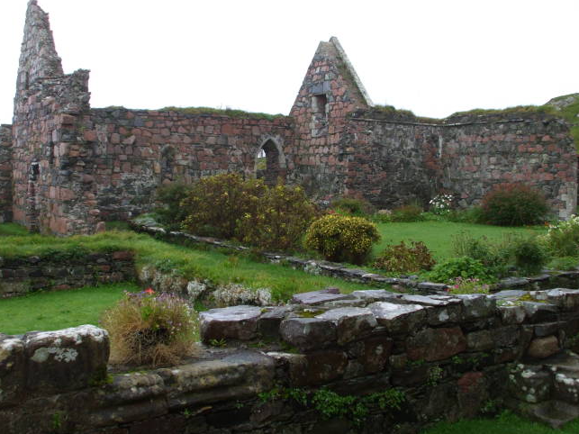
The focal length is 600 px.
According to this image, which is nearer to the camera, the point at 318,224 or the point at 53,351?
the point at 53,351

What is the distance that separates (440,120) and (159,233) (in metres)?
12.1

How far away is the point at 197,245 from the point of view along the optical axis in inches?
513

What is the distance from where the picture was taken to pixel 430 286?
861 centimetres

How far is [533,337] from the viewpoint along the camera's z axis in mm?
6418

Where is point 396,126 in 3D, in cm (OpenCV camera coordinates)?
(367, -310, 2048)

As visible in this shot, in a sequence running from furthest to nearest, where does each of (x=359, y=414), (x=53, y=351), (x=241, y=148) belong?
(x=241, y=148) → (x=359, y=414) → (x=53, y=351)

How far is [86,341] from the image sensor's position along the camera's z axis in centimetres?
398

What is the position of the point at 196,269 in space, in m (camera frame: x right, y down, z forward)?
(-1.57, 0.89, 10.07)

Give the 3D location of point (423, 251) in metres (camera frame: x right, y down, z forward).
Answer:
(2.36, 0.61, 10.52)

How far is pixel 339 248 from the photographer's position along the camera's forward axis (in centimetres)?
1106

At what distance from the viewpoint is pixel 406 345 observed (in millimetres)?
5399

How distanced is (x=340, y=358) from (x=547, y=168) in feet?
53.5

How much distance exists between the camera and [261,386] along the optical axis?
15.0 ft

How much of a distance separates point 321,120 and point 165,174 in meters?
5.71

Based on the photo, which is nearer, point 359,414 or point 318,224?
point 359,414

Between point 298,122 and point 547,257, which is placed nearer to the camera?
point 547,257

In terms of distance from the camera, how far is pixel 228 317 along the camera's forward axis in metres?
5.26

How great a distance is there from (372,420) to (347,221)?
246 inches

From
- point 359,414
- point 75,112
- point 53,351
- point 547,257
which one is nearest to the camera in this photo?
point 53,351

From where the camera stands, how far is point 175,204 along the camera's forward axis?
15.8m

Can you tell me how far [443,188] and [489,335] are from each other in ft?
53.3

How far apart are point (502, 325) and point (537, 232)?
9.79 metres
